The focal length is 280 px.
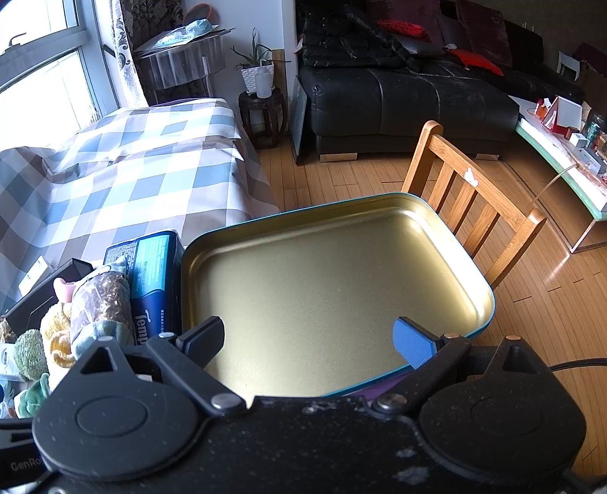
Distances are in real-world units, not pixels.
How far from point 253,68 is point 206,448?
118.9cm

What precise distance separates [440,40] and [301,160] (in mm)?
1621

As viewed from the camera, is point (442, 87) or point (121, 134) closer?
point (121, 134)

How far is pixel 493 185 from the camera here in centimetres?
29.6

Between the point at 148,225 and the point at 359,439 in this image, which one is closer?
the point at 359,439

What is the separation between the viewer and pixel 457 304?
27.6cm

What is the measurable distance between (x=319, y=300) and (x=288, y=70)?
45.40 inches

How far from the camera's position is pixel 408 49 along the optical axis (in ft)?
3.388

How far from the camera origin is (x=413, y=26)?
1.122 metres

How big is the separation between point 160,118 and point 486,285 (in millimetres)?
782

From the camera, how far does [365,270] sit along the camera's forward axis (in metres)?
0.312

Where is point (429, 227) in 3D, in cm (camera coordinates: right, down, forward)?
(14.7, -2.9, 33.3)

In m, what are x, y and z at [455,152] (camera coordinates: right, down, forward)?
(0.201, -0.137, 0.343)

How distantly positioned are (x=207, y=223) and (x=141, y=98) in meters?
0.789

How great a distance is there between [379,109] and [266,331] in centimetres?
92.6

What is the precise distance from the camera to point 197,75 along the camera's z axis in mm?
787

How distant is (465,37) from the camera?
4.956 ft

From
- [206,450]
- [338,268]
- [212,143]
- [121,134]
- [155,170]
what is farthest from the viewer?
[121,134]

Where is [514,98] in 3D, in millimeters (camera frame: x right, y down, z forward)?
(1172, -877, 1146)

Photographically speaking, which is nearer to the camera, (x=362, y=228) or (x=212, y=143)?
(x=362, y=228)

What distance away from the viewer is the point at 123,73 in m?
0.728

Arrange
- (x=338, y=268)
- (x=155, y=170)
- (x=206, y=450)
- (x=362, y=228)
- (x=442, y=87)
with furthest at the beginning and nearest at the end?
1. (x=442, y=87)
2. (x=155, y=170)
3. (x=362, y=228)
4. (x=338, y=268)
5. (x=206, y=450)

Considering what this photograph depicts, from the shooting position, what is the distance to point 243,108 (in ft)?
3.494
